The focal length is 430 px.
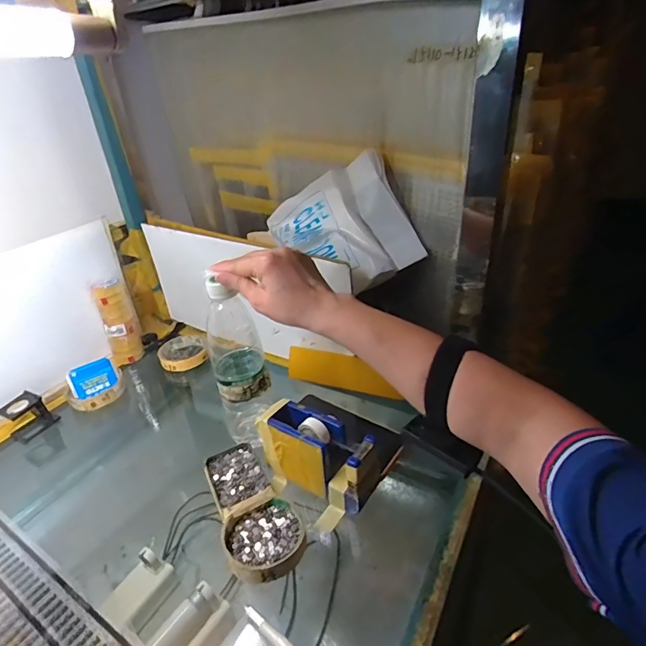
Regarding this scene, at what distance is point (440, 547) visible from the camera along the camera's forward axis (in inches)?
16.76

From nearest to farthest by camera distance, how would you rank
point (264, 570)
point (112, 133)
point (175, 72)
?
point (264, 570) < point (112, 133) < point (175, 72)

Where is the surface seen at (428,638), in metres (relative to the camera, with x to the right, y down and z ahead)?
(0.090, 0.268, 0.365)

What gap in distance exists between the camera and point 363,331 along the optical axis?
399 mm

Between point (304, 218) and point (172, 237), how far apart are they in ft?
0.772

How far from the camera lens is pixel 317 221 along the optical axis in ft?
2.152

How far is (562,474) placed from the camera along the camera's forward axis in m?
0.284

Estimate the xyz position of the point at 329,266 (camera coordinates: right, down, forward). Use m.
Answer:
(0.008, -0.076, 0.580)

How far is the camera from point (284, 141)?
2.367 feet

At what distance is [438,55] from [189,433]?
0.880 meters

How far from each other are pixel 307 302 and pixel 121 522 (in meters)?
0.615

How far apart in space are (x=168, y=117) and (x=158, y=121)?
1.02 inches

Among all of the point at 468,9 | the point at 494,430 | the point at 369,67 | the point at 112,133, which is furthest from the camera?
the point at 112,133

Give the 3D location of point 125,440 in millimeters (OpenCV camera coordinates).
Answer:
(-371, 221, 809)

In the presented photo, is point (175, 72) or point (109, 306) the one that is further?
point (175, 72)

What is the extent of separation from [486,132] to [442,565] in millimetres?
429

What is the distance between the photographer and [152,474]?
83.3 cm

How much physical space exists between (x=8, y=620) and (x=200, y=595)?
19.2cm

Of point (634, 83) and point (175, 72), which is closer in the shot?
point (634, 83)

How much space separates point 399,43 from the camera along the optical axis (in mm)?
537

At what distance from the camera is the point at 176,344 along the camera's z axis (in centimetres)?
79.3

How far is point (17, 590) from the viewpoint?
0.408m

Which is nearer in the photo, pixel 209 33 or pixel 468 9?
pixel 468 9
